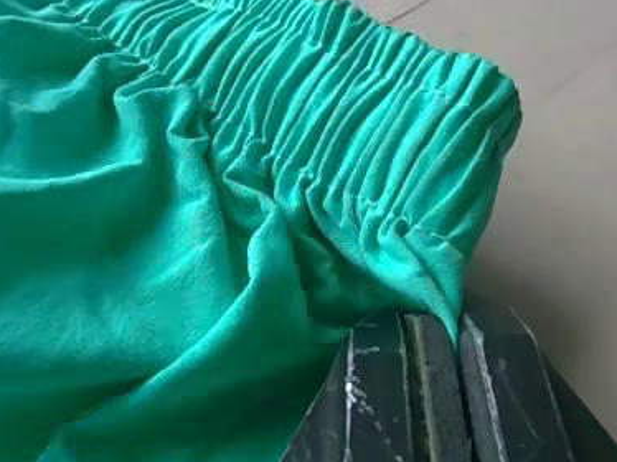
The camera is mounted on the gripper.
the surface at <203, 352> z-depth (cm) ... 8.2
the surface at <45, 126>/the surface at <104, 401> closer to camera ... surface at <104, 401>
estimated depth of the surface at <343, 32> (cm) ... 11.5
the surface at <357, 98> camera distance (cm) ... 10.4
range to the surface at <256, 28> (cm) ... 12.4
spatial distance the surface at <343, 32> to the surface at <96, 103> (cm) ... 4.5
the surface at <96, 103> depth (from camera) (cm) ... 11.8
